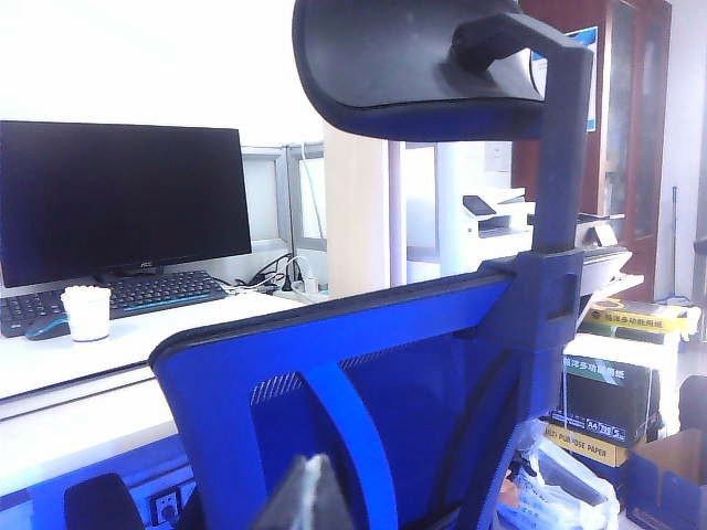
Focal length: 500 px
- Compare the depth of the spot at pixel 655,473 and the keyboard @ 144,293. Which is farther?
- It would be the spot at pixel 655,473.
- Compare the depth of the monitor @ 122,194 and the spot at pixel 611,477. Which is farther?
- It would be the spot at pixel 611,477.
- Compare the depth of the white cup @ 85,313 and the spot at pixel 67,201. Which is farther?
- It would be the spot at pixel 67,201.
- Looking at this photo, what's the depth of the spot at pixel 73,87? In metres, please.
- The depth is 1.111 metres.
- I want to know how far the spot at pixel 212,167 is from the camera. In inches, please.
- Approximately 48.8 inches.
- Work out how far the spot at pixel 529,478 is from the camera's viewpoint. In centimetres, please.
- The camera is 145.3 centimetres from the spot at pixel 529,478.
